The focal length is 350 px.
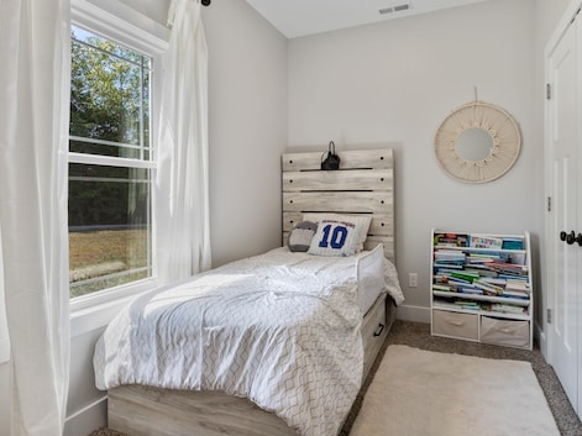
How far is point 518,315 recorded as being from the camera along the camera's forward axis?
2.50 meters

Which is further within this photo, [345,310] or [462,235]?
[462,235]

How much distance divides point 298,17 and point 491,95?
1811mm

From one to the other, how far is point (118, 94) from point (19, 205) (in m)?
0.88

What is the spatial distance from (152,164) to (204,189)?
0.34 metres

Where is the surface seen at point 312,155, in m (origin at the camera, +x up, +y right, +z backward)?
(0.60, 0.21, -3.28)

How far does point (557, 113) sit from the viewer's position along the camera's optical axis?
6.60 ft

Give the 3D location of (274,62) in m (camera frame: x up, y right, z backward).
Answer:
(1.50, -0.15, -3.30)

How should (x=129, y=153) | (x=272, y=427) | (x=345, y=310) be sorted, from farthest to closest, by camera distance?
(x=129, y=153)
(x=345, y=310)
(x=272, y=427)

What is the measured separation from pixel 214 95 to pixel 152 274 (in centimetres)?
133

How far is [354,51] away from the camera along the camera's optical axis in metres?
3.23

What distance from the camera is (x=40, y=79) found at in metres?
1.39

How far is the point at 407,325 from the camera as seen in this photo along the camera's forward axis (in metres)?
3.01

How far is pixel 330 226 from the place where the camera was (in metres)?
2.92

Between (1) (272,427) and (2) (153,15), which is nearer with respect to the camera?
(1) (272,427)

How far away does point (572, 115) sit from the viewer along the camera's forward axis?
5.76 feet

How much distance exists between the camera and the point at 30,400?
4.40ft

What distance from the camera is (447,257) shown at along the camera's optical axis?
2.75 metres

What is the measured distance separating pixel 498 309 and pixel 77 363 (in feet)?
8.86

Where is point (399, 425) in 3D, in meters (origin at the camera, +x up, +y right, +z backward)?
(-1.00, 0.53, -1.69)

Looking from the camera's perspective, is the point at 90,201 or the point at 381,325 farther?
the point at 381,325

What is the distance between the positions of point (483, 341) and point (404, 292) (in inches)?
28.9

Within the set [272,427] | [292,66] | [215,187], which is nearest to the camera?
[272,427]
